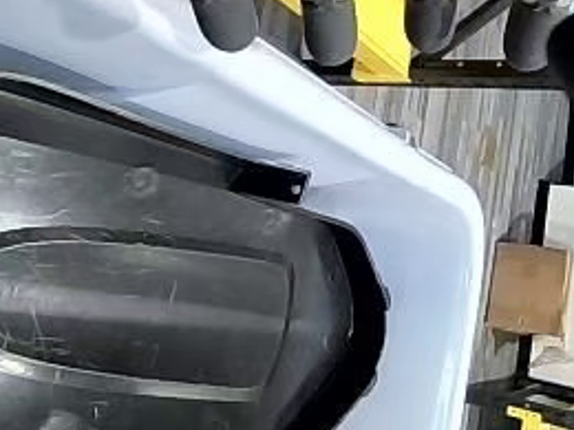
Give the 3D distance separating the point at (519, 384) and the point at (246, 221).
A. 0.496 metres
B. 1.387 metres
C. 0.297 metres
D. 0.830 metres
B.
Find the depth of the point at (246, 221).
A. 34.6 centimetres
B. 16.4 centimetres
A.
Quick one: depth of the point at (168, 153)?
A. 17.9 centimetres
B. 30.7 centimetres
B.
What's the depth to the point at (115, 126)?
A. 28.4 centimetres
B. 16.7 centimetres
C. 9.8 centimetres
A.
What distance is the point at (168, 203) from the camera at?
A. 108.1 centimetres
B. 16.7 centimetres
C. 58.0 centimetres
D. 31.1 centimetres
D.
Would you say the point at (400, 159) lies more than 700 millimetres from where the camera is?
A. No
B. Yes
A.
